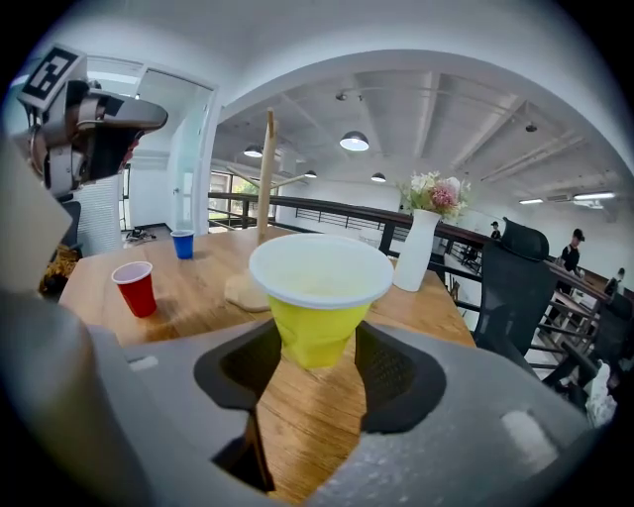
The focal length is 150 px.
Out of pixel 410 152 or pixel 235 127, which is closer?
pixel 235 127

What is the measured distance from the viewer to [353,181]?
6.364 meters

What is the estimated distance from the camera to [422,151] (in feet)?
13.041

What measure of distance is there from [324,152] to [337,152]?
0.543 meters

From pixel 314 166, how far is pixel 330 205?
6979mm

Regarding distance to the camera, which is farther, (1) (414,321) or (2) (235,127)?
(2) (235,127)

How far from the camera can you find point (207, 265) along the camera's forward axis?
1.161 feet

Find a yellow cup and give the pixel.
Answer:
(319,298)

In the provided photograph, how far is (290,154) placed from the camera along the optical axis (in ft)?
14.233

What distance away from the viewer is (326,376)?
0.497 feet

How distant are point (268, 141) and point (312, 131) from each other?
527.1 centimetres

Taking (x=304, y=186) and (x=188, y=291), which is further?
(x=304, y=186)

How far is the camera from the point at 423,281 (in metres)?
0.466

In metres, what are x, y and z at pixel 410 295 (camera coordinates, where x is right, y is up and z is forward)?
(0.264, -0.137, 0.370)

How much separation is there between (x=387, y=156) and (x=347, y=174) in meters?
1.899

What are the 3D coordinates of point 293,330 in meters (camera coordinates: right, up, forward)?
(-0.011, -0.040, 0.065)

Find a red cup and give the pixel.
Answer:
(134, 288)

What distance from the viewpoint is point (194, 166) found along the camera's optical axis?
1.358 meters

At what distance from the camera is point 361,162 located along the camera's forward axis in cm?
584.9
